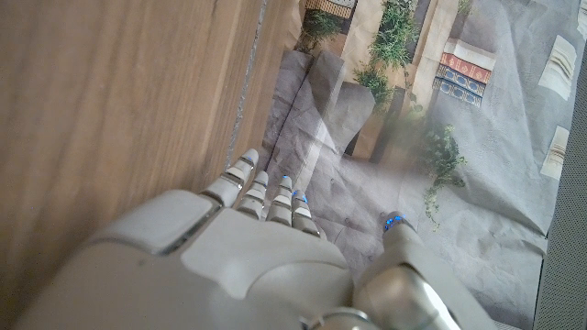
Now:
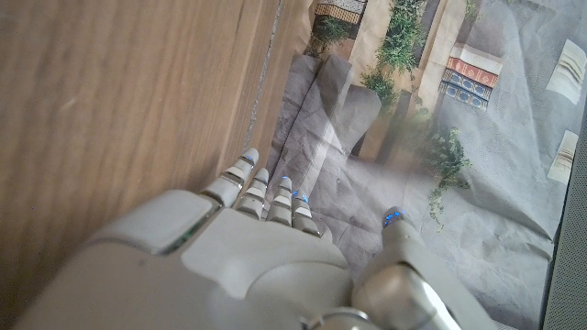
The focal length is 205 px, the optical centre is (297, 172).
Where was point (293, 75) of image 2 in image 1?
[283, 72]
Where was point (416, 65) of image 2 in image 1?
[410, 61]
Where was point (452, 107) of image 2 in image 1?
[446, 104]
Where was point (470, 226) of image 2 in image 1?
[466, 225]
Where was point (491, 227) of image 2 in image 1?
[486, 225]
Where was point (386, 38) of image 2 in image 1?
[379, 34]
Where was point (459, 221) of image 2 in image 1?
[454, 219]
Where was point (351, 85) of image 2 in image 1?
[344, 82]
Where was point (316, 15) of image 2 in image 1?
[307, 9]
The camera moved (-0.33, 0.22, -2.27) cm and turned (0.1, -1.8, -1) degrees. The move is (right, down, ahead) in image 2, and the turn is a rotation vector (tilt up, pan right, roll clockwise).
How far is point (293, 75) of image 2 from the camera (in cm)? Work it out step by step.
Match in image 1: (283, 72)
Lens distortion: small, but non-square pixels can throw off triangulation
Estimated depth ≈ 55.6 cm
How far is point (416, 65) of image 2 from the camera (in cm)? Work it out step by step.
Match in image 1: (410, 61)
Lens distortion: small, but non-square pixels can throw off triangulation
Estimated depth ≈ 55.5 cm
